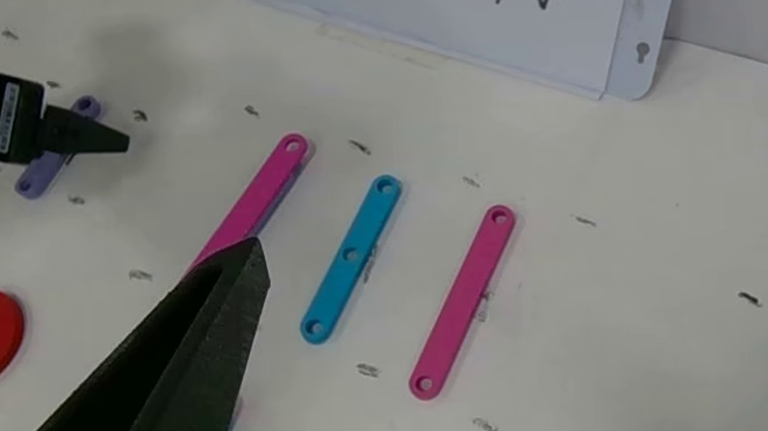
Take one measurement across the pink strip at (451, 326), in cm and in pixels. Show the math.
True span: about 12.9 cm
Edges: (420, 397), (506, 205)
Apparent span = sqrt((506 - 420)^2 + (397 - 205)^2) = 210 px
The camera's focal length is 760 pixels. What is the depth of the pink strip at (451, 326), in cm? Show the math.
Distance = focal length * true span / apparent span = 760 * 12.9 / 210 = 46.7 cm
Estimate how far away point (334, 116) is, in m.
0.522
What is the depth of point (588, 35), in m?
0.482
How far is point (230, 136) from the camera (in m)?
0.526
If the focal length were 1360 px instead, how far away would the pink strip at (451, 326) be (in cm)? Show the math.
Distance = focal length * true span / apparent span = 1360 * 12.9 / 210 = 83.5 cm
